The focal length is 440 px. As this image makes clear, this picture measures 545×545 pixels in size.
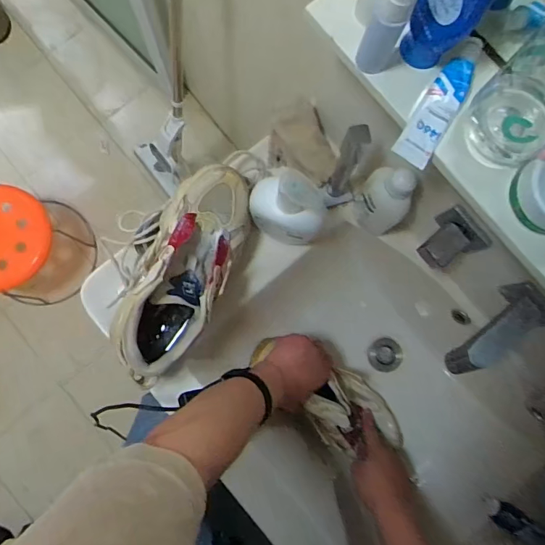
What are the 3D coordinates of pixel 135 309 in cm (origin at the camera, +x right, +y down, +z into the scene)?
(-15.8, 4.3, 51.5)

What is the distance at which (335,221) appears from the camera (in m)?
0.619

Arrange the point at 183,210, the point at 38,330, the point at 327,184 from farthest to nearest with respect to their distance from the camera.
the point at 38,330 → the point at 327,184 → the point at 183,210

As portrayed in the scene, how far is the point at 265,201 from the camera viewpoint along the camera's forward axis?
22.66 inches

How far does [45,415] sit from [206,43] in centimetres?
114.7

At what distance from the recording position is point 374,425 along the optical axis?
709mm

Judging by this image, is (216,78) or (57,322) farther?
(57,322)

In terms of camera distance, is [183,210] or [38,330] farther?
[38,330]

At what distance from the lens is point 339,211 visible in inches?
25.85

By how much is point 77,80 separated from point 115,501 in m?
1.519

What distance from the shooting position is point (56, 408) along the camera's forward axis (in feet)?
4.387

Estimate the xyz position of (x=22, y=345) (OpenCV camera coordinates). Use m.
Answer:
(-0.757, 0.221, 1.348)

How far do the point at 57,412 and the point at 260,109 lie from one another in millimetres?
1056

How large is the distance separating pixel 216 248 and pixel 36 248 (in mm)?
797

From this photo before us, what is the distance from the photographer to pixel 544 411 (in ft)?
1.849

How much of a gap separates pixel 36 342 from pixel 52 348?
0.050m

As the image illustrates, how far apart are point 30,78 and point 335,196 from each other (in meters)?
1.326

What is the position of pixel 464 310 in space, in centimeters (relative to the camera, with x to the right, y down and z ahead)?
(28.9, 5.7, 67.1)

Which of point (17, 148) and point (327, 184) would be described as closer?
point (327, 184)

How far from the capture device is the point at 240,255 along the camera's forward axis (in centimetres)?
61.7

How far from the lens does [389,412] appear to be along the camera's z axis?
754 millimetres

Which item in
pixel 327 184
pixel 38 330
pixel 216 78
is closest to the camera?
pixel 327 184

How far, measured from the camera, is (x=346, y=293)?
0.784m
